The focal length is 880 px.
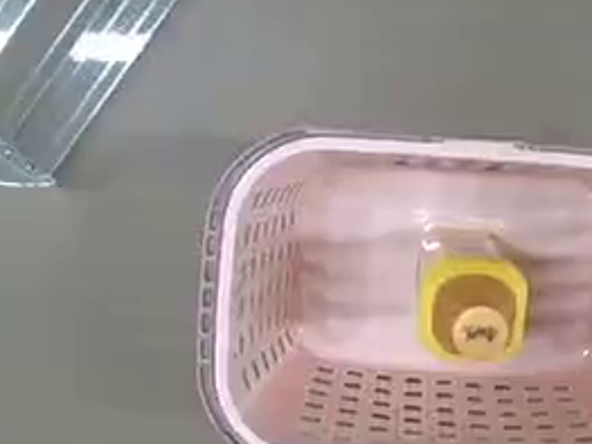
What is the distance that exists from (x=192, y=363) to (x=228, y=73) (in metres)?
0.225

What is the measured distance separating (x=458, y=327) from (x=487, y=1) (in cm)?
30.2

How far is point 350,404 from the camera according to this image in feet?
1.948

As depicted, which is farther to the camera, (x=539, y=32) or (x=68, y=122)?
(x=68, y=122)

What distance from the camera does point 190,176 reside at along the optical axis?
0.678 meters

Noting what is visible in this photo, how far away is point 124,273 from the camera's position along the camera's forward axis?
0.691 metres

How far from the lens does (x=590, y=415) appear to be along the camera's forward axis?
0.570 metres

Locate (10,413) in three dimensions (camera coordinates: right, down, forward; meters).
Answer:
(-0.222, 0.151, 0.712)

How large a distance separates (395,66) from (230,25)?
126 mm

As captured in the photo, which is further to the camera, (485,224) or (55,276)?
(55,276)

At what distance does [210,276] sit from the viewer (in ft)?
1.648

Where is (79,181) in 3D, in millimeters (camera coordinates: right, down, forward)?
(-162, -30, 689)

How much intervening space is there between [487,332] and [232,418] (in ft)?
0.522

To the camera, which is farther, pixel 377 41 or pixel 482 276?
pixel 377 41

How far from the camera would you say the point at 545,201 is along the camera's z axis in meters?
0.639

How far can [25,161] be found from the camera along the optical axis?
68.3cm

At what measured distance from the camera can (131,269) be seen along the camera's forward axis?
0.690 meters
